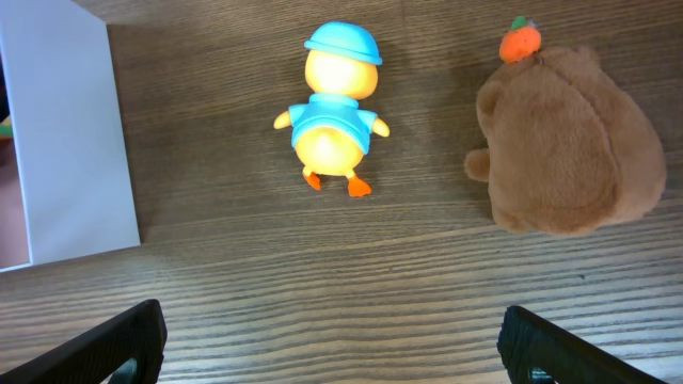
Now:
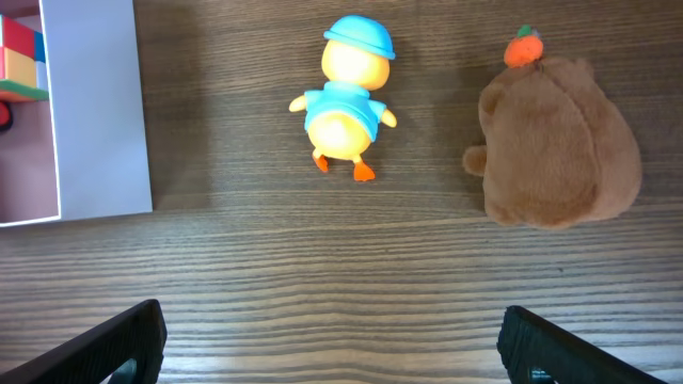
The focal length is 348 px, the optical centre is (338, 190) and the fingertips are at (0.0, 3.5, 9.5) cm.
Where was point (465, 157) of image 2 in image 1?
[467, 162]
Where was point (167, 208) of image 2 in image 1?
[155, 240]
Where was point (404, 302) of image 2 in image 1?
[414, 323]
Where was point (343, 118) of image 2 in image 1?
[331, 131]
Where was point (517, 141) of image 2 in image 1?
[521, 142]
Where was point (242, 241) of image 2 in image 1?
[237, 270]
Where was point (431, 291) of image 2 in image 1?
[443, 310]
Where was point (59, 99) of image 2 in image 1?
[25, 143]
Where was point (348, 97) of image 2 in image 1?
[334, 109]
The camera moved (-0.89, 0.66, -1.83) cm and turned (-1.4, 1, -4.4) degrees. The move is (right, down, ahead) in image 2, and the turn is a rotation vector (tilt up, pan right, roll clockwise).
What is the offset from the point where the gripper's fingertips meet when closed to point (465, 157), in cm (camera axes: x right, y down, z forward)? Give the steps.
In image 1: (467, 162)
Lens distortion: small
Corrected for the turn = (467, 162) rotated by (1.4, -1, 4.4) degrees = (462, 163)
Parallax in y = 163 - 157 = 6 px, too small to triangulate
Estimated depth ≈ 26.8 cm
Right of the camera = (x - centre x) * depth / focal length = (465 - 338) * 26.8 / 348 = 9.8 cm
Down from the camera = (y - centre y) * depth / focal length = (157 - 190) * 26.8 / 348 = -2.5 cm
From the fingertips = (right, down, depth) - fingertips = (9.8, -2.5, 26.8) - (0.0, 3.5, 9.5) = (9.8, -6.0, 17.3) cm
Would closing now pinch that exact spot? no
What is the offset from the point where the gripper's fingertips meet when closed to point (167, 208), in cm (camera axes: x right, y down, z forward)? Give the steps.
In image 1: (155, 240)
Lens distortion: small
Corrected for the turn = (155, 240) rotated by (1.4, -1, 4.4) degrees = (145, 217)
Parallax in x = 145 - 167 = -22 px
Pixels from centre = 145 - 338 = -193 px
Depth = (focal length * move right - pixels from centre * move ahead) / parallax = (348 * (-0.89) - (-193) * (-1.83)) / (-22) = (-309.72 - 353.19) / (-22) = -662.91 / (-22) = 30.1 cm
Right of the camera = (x - centre x) * depth / focal length = (167 - 338) * 30.1 / 348 = -14.8 cm
Down from the camera = (y - centre y) * depth / focal length = (208 - 190) * 30.1 / 348 = 1.6 cm
From the fingertips = (right, down, depth) - fingertips = (-14.8, 1.6, 30.1) - (0.0, 3.5, 9.5) = (-14.8, -1.9, 20.6) cm
Would closing now pinch that exact spot? no
